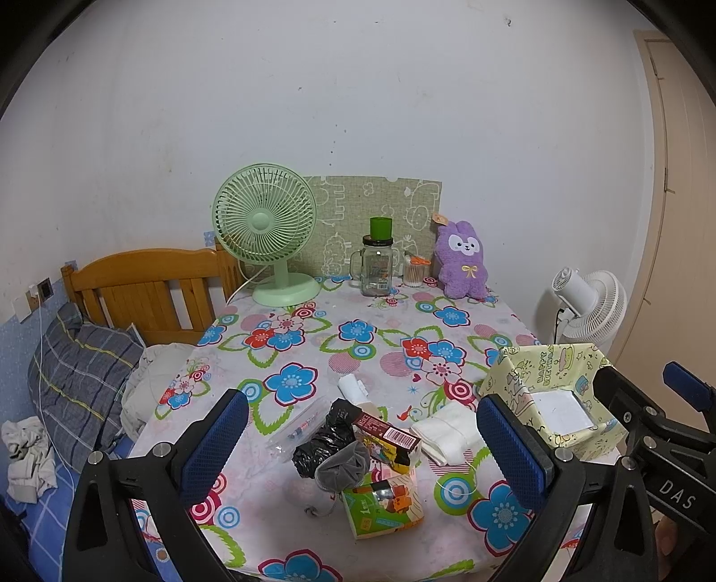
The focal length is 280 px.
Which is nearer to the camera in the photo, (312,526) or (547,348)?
(312,526)

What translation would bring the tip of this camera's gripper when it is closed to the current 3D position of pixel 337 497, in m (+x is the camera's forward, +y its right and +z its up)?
(0.117, -0.025, -0.162)

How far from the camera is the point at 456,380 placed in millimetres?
410

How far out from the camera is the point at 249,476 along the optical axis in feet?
0.85

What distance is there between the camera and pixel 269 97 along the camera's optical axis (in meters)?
0.53

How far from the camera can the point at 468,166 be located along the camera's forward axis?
645mm

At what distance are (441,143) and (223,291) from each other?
77.2cm

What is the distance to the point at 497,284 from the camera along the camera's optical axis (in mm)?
821

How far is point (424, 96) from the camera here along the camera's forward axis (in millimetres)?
549

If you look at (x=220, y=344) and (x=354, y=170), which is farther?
(x=354, y=170)

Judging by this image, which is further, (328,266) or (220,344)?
(328,266)

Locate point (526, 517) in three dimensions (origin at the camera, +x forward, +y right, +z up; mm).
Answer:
(199, 183, -226)

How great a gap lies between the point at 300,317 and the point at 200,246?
1.433 feet

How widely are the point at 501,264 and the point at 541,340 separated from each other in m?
0.42

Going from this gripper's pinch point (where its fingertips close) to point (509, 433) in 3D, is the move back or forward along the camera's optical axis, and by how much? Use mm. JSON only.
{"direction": "back", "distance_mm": 52}

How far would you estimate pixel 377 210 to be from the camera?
2.311ft

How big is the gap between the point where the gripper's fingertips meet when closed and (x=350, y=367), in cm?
31.6

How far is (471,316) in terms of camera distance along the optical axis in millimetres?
593

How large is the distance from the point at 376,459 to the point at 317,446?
7.2 centimetres

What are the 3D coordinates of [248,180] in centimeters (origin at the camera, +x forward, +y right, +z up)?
(44.5, -21.2, 24.9)

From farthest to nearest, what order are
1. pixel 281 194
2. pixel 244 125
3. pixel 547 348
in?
pixel 244 125
pixel 281 194
pixel 547 348

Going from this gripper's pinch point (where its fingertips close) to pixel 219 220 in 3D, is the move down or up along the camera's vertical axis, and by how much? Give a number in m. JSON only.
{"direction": "up", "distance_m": 0.223}

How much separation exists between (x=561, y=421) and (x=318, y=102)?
848 millimetres

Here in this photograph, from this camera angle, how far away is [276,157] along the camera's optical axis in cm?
61.9

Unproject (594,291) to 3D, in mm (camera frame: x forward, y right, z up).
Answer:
(643, 744, 68)

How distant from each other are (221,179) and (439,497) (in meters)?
0.84

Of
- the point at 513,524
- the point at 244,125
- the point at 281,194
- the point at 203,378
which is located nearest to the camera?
the point at 513,524
